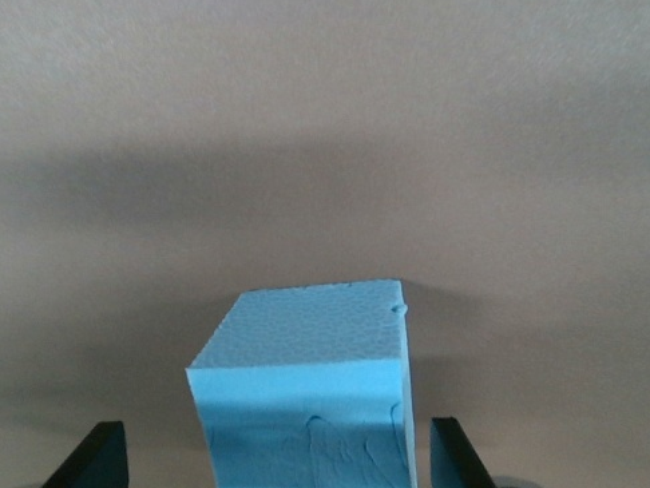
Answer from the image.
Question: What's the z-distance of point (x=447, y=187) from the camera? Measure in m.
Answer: Approximately 0.172 m

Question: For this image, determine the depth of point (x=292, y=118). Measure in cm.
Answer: Approximately 17.3 cm

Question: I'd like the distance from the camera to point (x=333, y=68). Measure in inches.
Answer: Approximately 6.6 in

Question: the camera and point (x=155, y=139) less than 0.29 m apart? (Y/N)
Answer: Y

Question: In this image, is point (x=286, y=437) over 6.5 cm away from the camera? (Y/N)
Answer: Y

